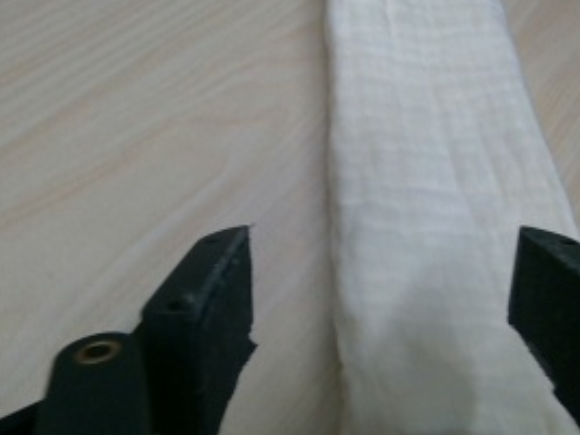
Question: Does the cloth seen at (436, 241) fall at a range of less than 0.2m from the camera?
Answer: yep

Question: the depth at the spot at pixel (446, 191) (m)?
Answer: 0.16m

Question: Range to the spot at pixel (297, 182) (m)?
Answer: 0.16m

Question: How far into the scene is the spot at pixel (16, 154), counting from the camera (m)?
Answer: 0.17m

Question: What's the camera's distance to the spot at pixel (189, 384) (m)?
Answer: 0.07m

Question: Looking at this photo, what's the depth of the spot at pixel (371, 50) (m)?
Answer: 0.19m

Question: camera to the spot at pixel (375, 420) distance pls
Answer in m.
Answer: 0.12m

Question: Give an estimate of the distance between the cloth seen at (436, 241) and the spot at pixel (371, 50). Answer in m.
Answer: 0.09m

